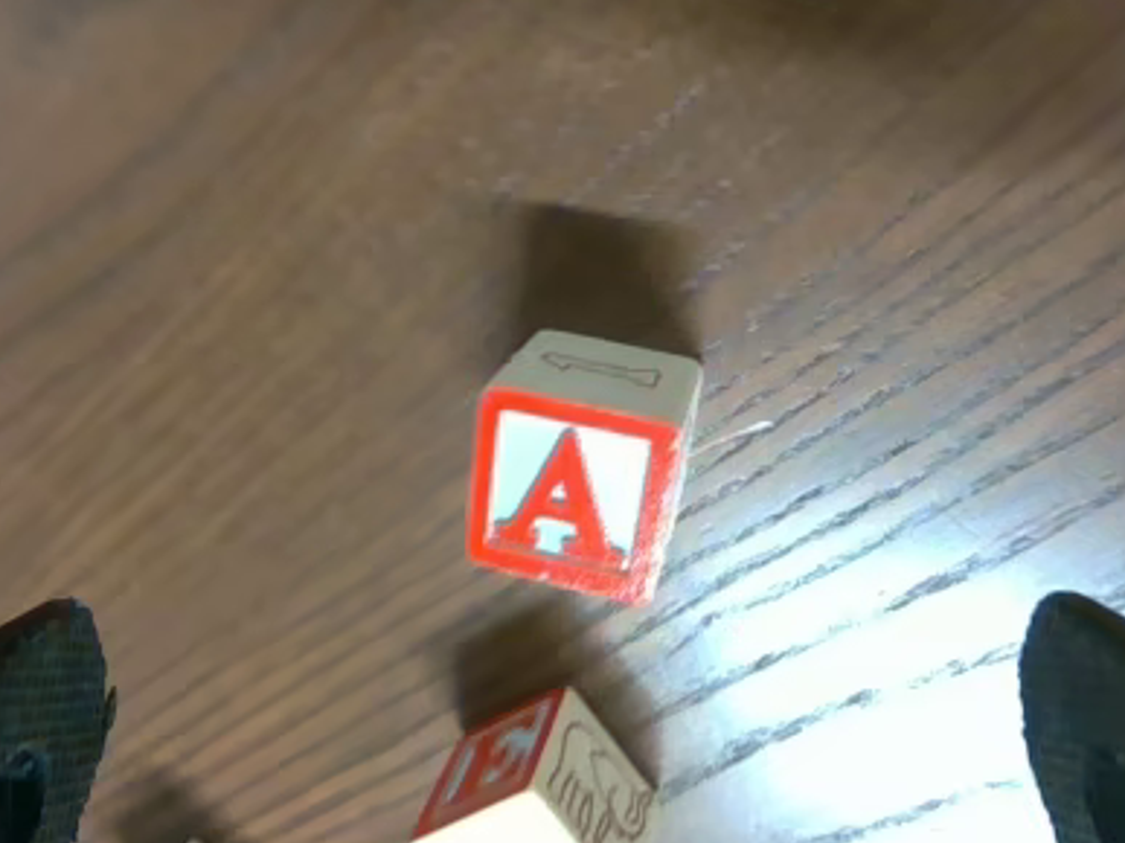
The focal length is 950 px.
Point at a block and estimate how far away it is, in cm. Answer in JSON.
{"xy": [588, 402], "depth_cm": 13.4}
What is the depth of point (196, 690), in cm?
20.9
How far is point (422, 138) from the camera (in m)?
0.160
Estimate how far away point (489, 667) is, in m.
0.187
